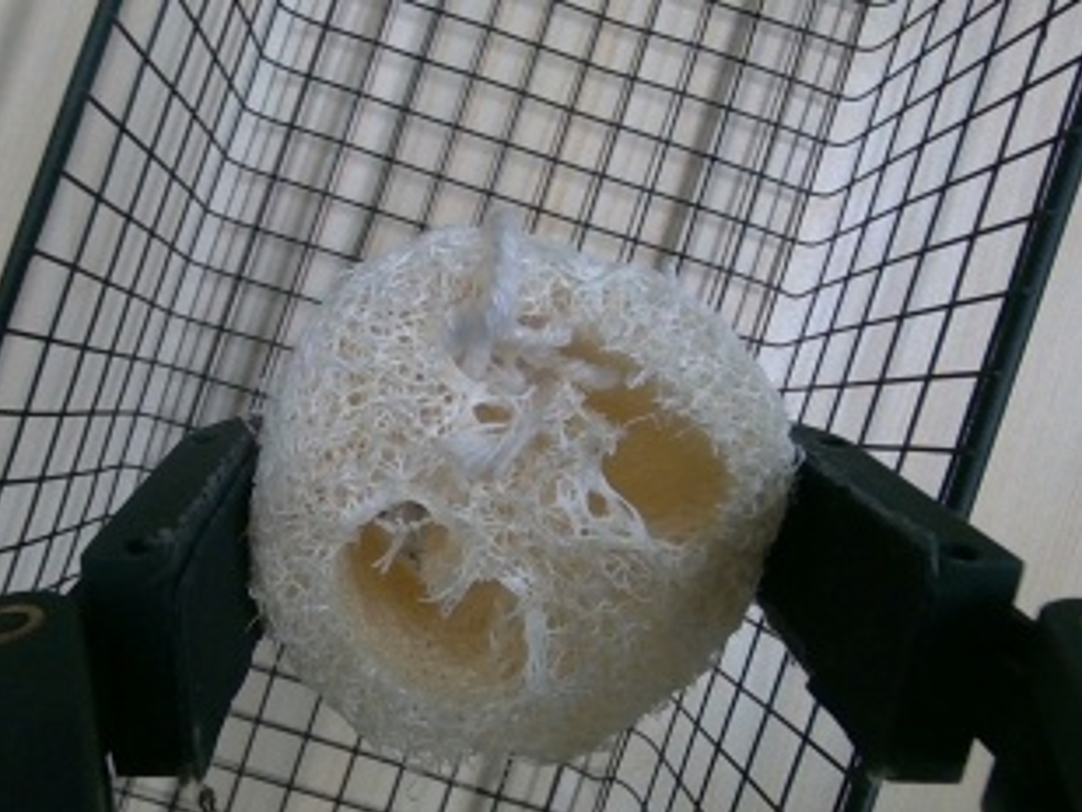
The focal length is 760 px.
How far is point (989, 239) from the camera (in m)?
0.20
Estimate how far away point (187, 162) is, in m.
0.19
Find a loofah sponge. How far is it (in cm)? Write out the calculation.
Position in the image: (530, 456)
Opposite edges: (412, 753), (601, 263)
Apparent size = √((601 − 412)² + (753 − 263)²) = 525 px
Actual size ≈ 5.6 cm
Depth = focal length × actual size ÷ apparent size = 760 × 5.6 ÷ 525 = 8.1 cm
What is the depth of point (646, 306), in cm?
8.0
